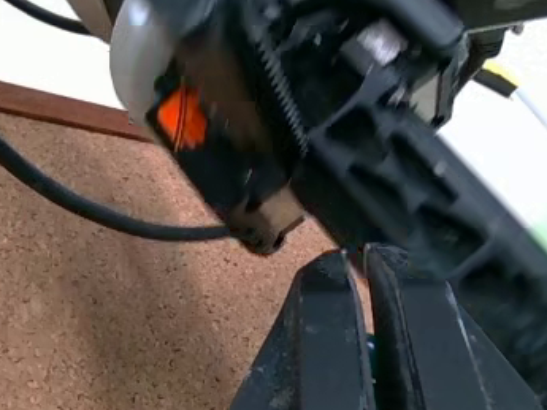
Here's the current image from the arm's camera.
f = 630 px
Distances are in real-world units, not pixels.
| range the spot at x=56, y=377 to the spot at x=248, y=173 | 96 mm |
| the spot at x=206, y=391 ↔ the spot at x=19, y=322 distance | 61 mm |
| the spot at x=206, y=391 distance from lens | 202 mm |
